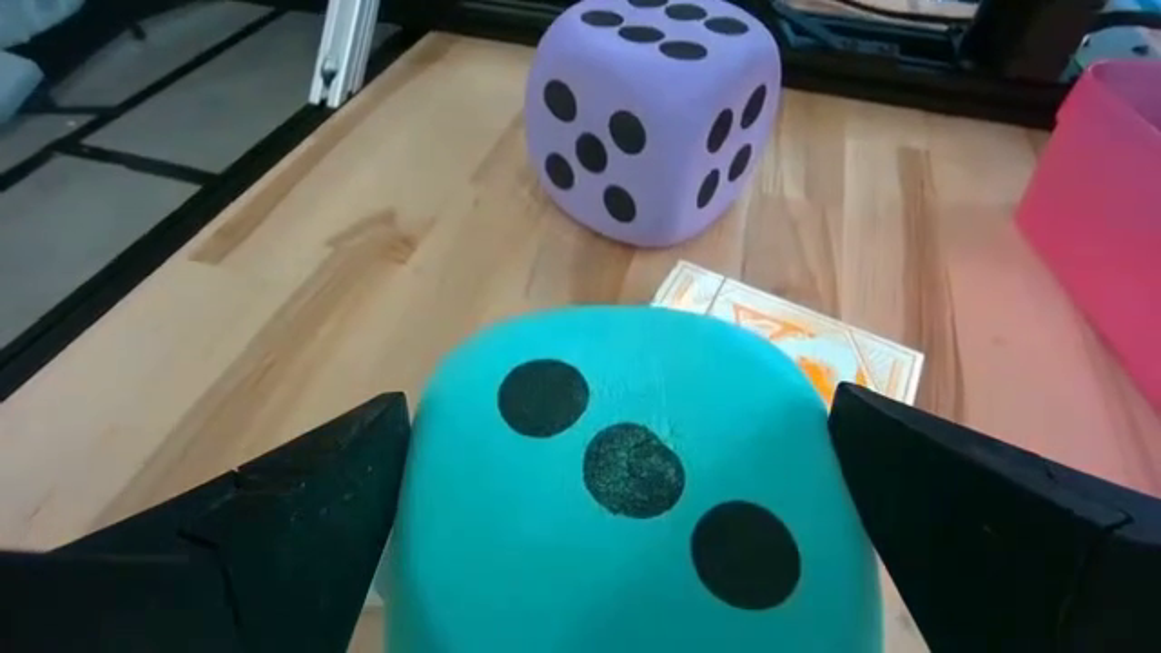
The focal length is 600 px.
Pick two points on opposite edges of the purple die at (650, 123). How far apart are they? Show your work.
Physical span ≈ 10.5 cm
Edges: (525, 123), (773, 123)
Span in pixels = 773 - 525 = 248 px
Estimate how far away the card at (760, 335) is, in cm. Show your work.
Physical span ≈ 8.9 cm
Edges: (655, 294), (914, 395)
Span in pixels = √((914 - 655)² + (395 - 294)²) = 278 px
Depth = focal length · physical span / span in pixels = 600 · 8.9 / 278 = 19.2 cm
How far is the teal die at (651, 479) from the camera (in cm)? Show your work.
Physical span ≈ 7.3 cm
Edges: (405, 479), (842, 479)
Span in pixels = 842 - 405 = 437 px
Depth = focal length · physical span / span in pixels = 600 · 7.3 / 437 = 10.0 cm
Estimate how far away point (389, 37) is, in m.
0.376
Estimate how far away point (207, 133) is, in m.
1.762
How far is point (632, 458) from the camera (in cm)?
9.9
